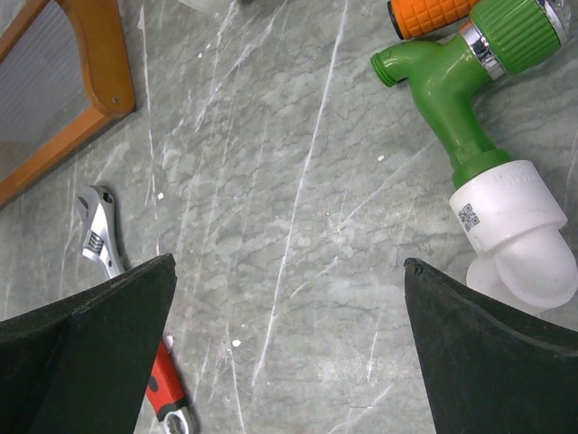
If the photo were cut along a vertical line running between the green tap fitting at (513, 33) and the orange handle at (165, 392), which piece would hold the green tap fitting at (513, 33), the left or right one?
right
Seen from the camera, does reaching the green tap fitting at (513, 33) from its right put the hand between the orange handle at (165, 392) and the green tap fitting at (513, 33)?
no
